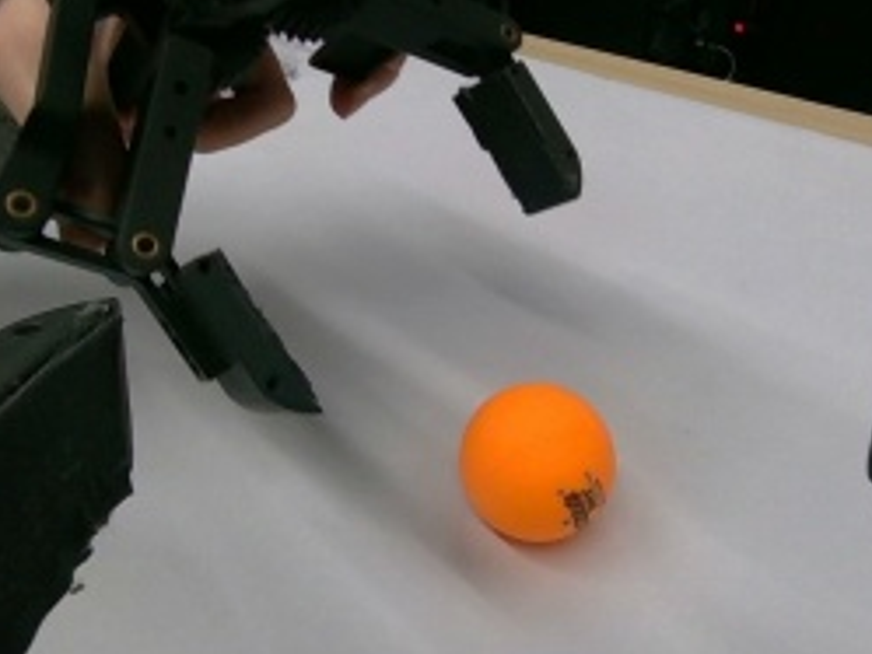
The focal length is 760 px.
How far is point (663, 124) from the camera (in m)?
0.428
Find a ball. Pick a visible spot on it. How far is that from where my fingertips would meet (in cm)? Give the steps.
Where the fingertips would meet: at (482, 310), depth: about 11.2 cm
Ball: at (537, 463), depth: about 18.2 cm
Forward = object depth - fingertip depth = 18.2 - 11.2 = 7.0 cm
Right of the fingertips: about 1.9 cm
Down from the fingertips: about 4.1 cm
Total distance = sqrt(forward^2 + right^2 + down^2) = sqrt(7.0^2 + 1.9^2 + 4.1^2) = 8.3 cm
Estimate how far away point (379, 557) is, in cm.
20.0
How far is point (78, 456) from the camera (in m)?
0.075
